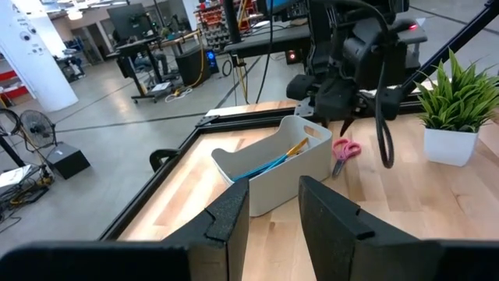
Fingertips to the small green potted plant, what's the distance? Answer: 39.0 cm
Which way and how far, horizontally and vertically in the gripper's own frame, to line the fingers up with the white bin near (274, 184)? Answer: right 2.5 cm, down 13.9 cm
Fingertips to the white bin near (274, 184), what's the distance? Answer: 28.8 cm
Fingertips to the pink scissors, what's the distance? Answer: 44.5 cm
